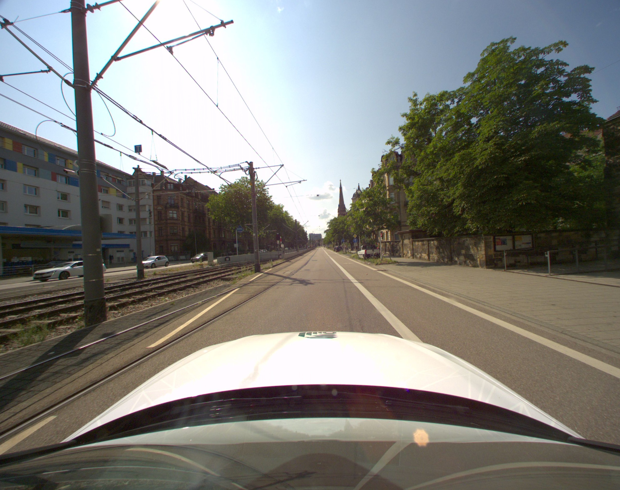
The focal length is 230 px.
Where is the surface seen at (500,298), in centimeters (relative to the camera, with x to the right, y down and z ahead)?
(484, 142, 605)

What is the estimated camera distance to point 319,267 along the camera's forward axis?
1709 centimetres

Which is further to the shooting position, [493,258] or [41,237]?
[41,237]

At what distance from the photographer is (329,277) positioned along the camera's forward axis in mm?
11345

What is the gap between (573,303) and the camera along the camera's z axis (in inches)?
208

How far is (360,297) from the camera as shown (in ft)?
21.9

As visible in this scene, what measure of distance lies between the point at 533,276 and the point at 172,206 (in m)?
58.7

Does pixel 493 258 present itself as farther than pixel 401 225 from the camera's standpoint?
No

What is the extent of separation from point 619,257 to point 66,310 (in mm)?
23205

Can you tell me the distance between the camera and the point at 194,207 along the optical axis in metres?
60.6

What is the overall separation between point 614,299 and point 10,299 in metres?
20.2

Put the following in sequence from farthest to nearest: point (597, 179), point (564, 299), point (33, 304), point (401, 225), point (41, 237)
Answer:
1. point (401, 225)
2. point (41, 237)
3. point (597, 179)
4. point (33, 304)
5. point (564, 299)

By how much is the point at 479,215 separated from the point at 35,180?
54.5 metres

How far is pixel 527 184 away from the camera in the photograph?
9569 mm

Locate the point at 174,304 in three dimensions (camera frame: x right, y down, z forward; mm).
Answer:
(-4001, 1723, 6621)

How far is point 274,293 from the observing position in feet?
25.1

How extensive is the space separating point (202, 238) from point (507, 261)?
174ft

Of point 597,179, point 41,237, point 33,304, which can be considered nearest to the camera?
point 33,304

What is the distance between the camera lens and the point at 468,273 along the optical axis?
10503 mm

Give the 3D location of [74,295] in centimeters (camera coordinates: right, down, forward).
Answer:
(-1056, 225, 1024)

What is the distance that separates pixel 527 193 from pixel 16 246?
5391 centimetres

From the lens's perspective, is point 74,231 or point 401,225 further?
point 401,225

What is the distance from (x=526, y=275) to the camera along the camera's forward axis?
29.4ft
